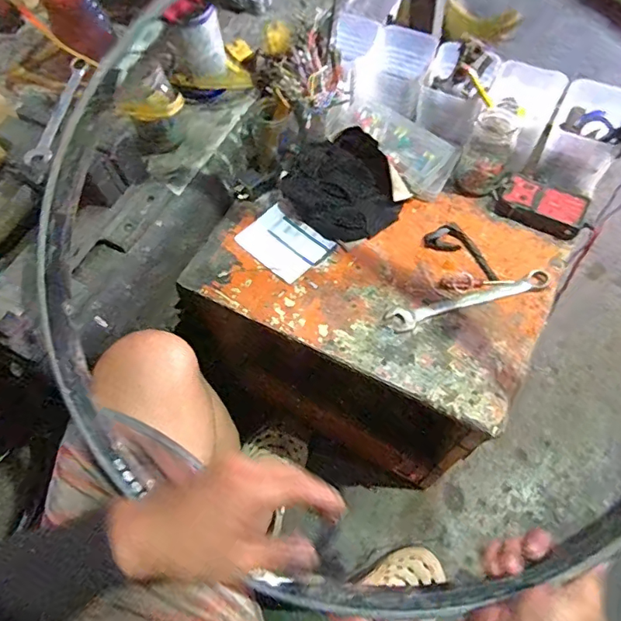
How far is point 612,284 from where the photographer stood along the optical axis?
3.740 feet

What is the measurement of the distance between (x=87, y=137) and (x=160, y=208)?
0.670 feet

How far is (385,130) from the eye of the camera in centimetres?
69.5

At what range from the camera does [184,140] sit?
0.668m

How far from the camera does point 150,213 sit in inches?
23.79

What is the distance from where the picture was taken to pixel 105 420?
475 millimetres

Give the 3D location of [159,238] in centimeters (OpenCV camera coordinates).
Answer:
(-18.5, -8.8, 61.0)

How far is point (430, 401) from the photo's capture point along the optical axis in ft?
1.858

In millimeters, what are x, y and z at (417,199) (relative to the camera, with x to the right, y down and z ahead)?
(147, -152, 685)

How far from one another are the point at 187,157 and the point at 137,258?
0.163 m

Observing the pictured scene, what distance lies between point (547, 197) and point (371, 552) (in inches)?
26.87

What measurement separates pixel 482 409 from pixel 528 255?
220 mm

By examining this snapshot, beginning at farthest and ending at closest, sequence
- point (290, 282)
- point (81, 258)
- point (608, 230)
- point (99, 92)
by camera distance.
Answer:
point (608, 230) → point (290, 282) → point (81, 258) → point (99, 92)

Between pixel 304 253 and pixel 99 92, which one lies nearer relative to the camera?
pixel 99 92

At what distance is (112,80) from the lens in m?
0.389

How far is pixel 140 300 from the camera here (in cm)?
62.0

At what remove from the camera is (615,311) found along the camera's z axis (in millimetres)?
1101

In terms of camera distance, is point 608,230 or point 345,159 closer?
point 345,159

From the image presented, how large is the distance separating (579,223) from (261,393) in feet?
2.031

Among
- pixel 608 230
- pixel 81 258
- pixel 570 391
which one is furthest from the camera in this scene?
pixel 608 230

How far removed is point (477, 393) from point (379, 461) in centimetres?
45.7

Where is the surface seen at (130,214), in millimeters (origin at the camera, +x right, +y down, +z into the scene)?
(-215, -115, 596)

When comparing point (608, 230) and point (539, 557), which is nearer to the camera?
point (539, 557)
